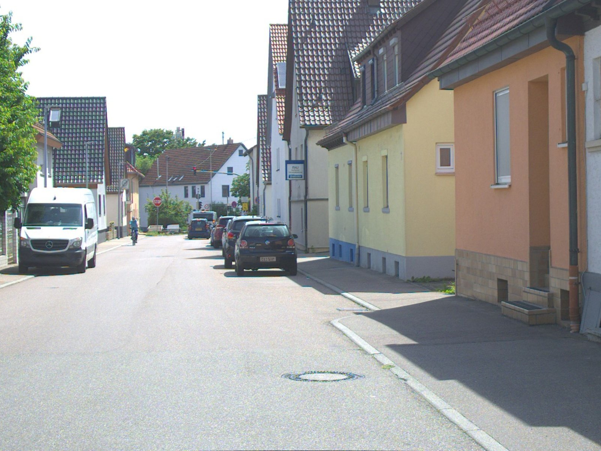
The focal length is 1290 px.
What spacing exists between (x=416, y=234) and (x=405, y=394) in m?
17.2

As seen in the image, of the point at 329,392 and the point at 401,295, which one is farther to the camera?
the point at 401,295

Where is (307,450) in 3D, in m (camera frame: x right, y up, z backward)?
(0.05, -1.47, -8.46)

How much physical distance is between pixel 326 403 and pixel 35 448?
286 cm

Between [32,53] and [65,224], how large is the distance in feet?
18.4

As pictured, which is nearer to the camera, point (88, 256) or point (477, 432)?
point (477, 432)

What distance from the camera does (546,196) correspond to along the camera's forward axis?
57.1ft

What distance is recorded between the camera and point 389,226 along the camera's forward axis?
32.2 meters

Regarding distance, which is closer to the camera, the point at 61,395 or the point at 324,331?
the point at 61,395

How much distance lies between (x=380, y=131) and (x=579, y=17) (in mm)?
16861

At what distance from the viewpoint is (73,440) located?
8756 mm

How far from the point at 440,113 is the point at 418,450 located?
66.1ft

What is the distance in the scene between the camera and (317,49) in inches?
2104

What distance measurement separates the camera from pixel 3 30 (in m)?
38.8

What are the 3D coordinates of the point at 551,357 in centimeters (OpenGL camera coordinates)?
(250, -131, -1287)

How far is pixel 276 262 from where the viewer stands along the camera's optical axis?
1333 inches

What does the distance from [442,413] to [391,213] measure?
2191cm

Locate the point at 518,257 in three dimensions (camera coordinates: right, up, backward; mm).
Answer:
(3182, -465, -18777)

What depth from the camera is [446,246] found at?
2804cm

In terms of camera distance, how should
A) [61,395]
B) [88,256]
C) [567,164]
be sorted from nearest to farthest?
1. [61,395]
2. [567,164]
3. [88,256]

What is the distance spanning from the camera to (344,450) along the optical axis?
842cm

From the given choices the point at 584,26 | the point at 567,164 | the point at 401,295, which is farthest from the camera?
the point at 401,295

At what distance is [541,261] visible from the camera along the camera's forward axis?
1737 cm
